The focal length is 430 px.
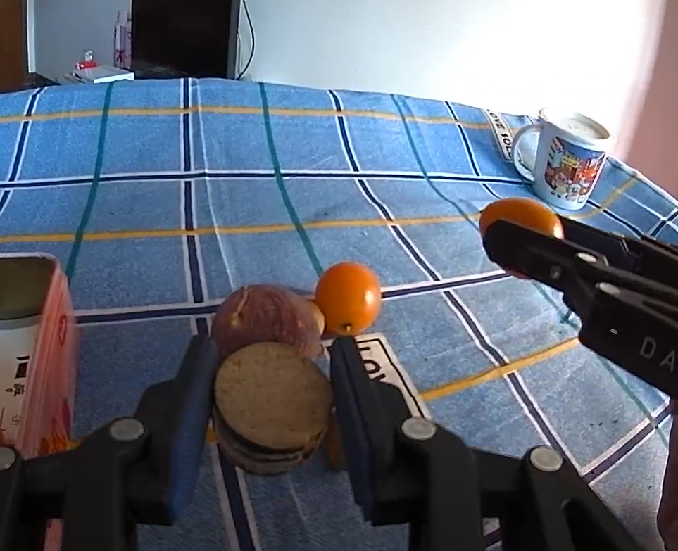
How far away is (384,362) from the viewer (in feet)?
0.722

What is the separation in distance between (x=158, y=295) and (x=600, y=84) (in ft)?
4.052

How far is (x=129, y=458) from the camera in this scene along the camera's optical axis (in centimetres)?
6.7

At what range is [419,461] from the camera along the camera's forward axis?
75 mm

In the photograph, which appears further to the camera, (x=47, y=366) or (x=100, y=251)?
(x=100, y=251)

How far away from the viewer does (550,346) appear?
0.247 metres

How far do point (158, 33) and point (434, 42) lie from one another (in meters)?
1.246

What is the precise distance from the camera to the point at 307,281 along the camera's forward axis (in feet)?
0.852

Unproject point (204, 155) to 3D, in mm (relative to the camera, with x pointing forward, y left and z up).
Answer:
(346, 114, 103)

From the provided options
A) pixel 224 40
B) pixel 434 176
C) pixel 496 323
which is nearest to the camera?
pixel 496 323

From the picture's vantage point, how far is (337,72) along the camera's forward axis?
1.396m

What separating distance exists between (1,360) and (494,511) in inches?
8.20

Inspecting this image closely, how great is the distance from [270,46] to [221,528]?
1700 mm

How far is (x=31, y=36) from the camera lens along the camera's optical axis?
286.8cm

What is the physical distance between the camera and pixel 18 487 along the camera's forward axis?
0.054m

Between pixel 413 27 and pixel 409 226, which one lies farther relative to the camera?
pixel 413 27

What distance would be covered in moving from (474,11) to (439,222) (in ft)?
3.456

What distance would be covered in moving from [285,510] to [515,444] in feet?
0.375

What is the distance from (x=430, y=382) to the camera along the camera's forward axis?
21.3cm

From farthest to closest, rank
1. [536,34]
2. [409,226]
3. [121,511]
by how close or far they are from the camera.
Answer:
1. [536,34]
2. [409,226]
3. [121,511]

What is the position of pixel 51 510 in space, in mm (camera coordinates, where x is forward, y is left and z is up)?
(59, 52, -47)

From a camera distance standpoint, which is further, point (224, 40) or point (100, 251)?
point (224, 40)

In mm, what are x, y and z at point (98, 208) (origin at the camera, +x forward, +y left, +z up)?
(278, 176, 48)
